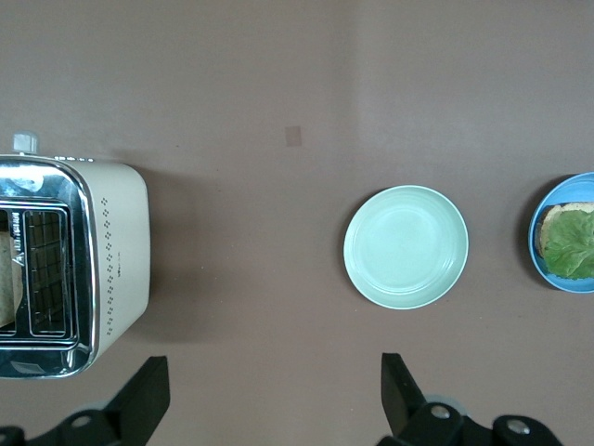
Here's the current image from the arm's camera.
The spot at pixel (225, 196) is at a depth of fifty-six centimetres.
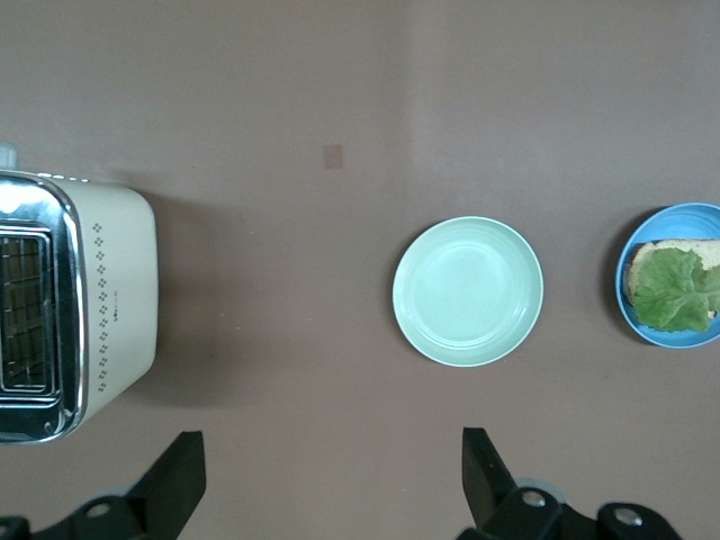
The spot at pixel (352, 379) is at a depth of sixty centimetres.
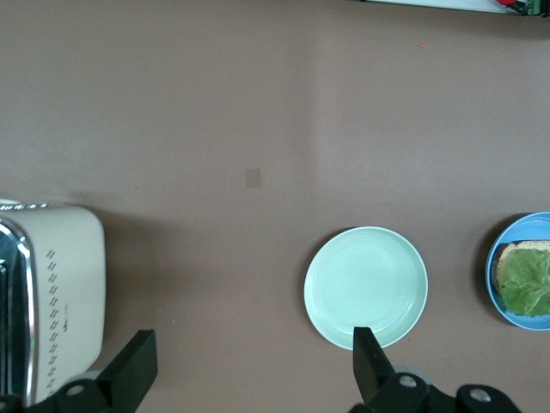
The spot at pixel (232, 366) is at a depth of fifty-three centimetres.
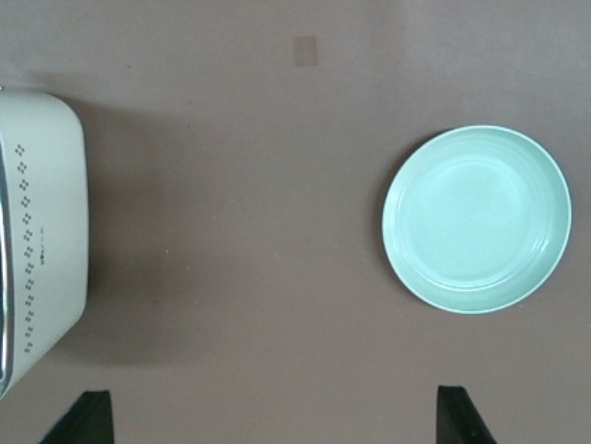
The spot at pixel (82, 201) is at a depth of fifty-four centimetres.
